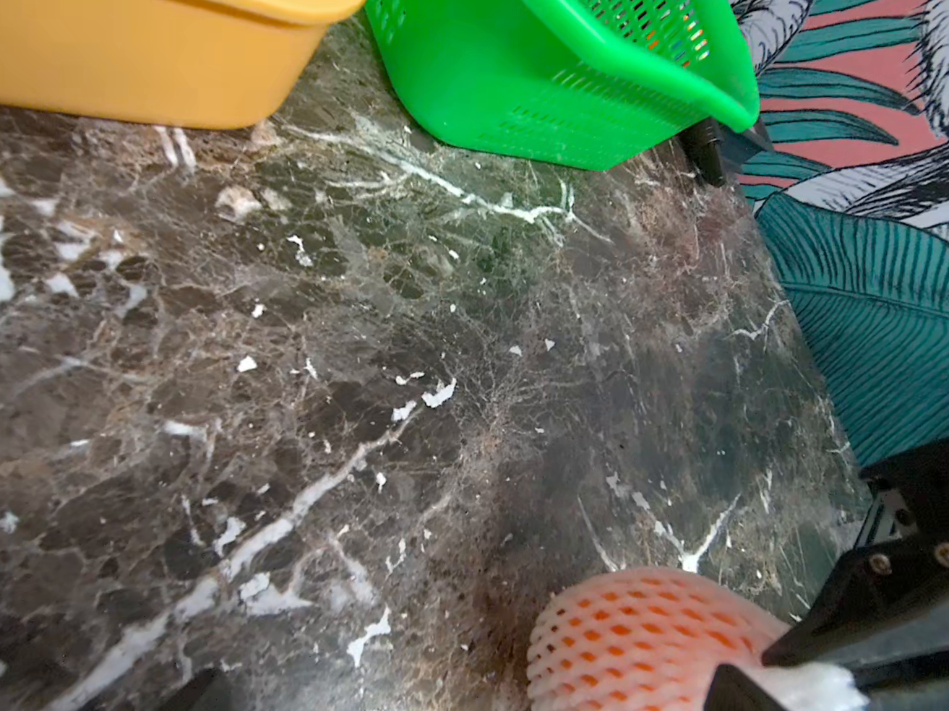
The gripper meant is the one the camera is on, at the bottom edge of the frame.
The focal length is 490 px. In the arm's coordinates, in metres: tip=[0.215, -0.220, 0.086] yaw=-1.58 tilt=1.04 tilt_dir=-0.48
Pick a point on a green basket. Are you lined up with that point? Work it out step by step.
Green basket: pixel (551, 78)
Going straight down, the gripper lands at: (315, 674)
Gap right in the picture ≈ 0.049 m
Gap up in the picture ≈ 0.219 m
Picture right, in the arm's axes = (cos(yaw), sin(yaw)) = (cos(-1.58), sin(-1.58)) = (-0.009, -1.000)
Picture up, in the arm's axes = (-sin(yaw), cos(yaw)) = (1.000, -0.009)
Move = gap right * picture right + gap up * picture up = 0.049 * (-0.009, -1.000) + 0.219 * (1.000, -0.009) = (0.219, -0.051) m
Goal = tip + move = (0.215, -0.220) + (0.219, -0.051) = (0.434, -0.271) m
Length of the move = sqrt(0.219^2 + (-0.051)^2) = 0.225 m
Lined up (within 0.02 m)? 0.225 >= 0.02, so no
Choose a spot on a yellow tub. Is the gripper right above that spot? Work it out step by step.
Yellow tub: pixel (199, 63)
Going straight down, the gripper lands at: (315, 674)
Gap right in the picture ≈ -0.071 m
Gap up in the picture ≈ 0.150 m
Picture right, in the arm's axes = (cos(yaw), sin(yaw)) = (cos(-1.58), sin(-1.58)) = (-0.009, -1.000)
Picture up, in the arm's axes = (-sin(yaw), cos(yaw)) = (1.000, -0.009)
Move = gap right * picture right + gap up * picture up = -0.071 * (-0.009, -1.000) + 0.150 * (1.000, -0.009) = (0.151, 0.070) m
Goal = tip + move = (0.215, -0.220) + (0.151, 0.070) = (0.366, -0.150) m
Length of the move = sqrt(0.151^2 + 0.070^2) = 0.166 m
Lined up (within 0.02 m)? 0.166 >= 0.02, so no
